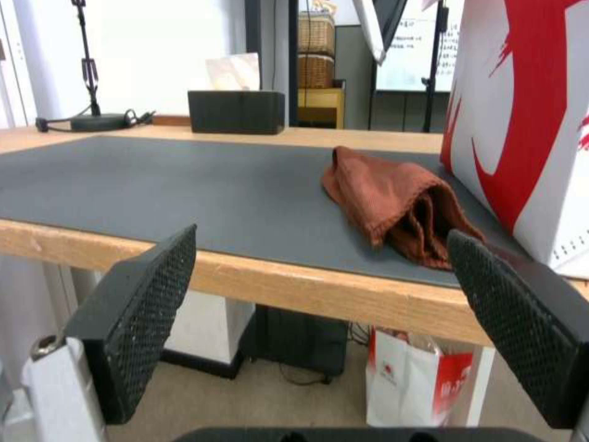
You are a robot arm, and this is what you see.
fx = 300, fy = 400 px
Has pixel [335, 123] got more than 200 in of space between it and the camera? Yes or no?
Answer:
no
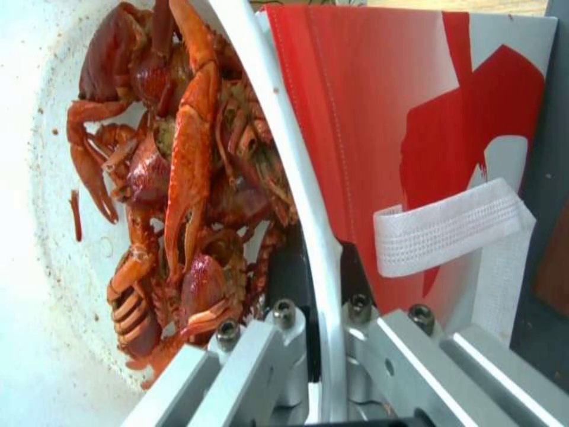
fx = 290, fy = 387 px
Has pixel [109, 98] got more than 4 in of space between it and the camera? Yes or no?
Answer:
yes
